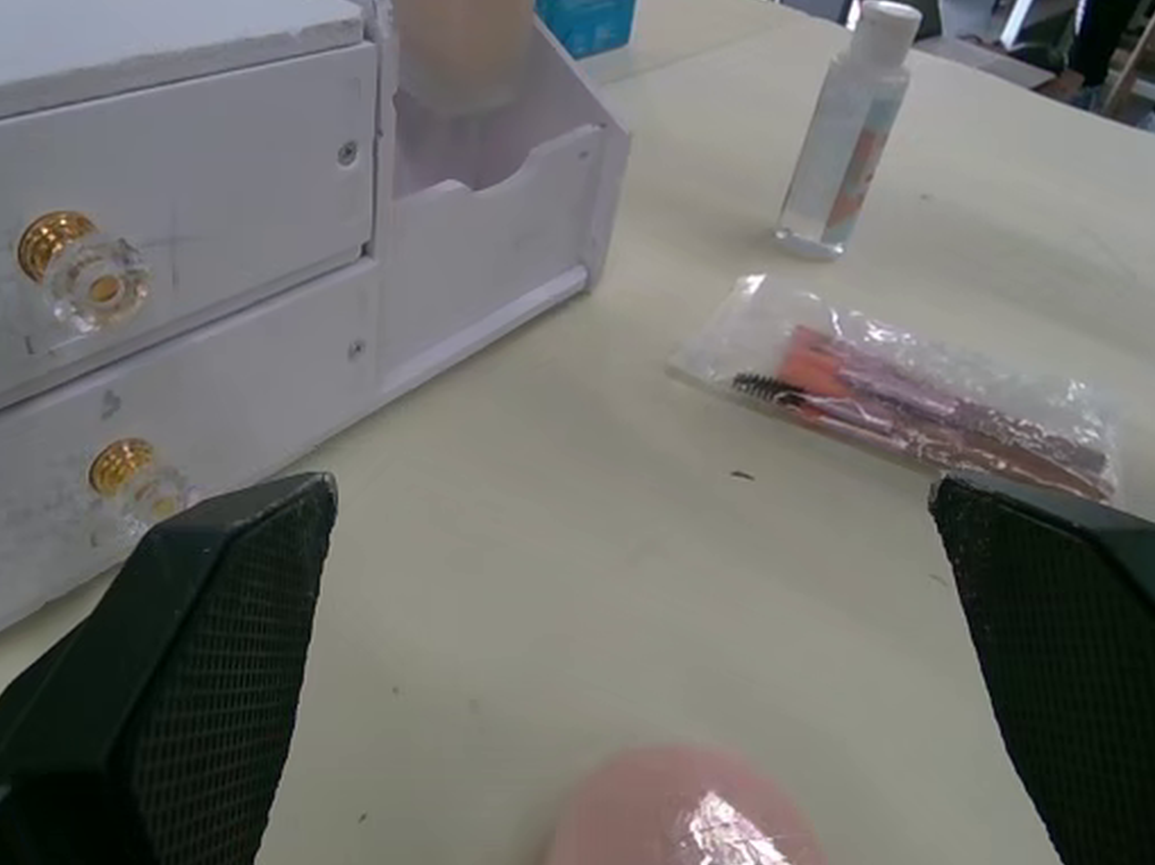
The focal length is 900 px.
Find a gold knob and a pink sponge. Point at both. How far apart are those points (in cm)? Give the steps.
Gold knob: at (53, 230), depth ≈ 15.3 cm
Pink sponge: at (684, 854), depth ≈ 16.9 cm
Gap across the image ≈ 16.0 cm
Depth gap = 16.9 - 15.3 = 1.6 cm
Straight-line distance = √(gap across the image² + depth gap²) = √(16.0² + 1.6²) = 16.1 cm
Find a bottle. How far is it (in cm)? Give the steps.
Pixel: (865, 82)
Edges: (800, 256), (897, 4)
Size in pixels = √((897 - 800)² + (256 - 4)²) = 270 px
Actual size ≈ 10.5 cm
Depth = focal length × actual size / size in pixels = 900 × 10.5 / 270 = 35.0 cm
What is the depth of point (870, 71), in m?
0.35
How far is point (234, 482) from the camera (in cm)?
22.4
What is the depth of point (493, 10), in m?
0.27
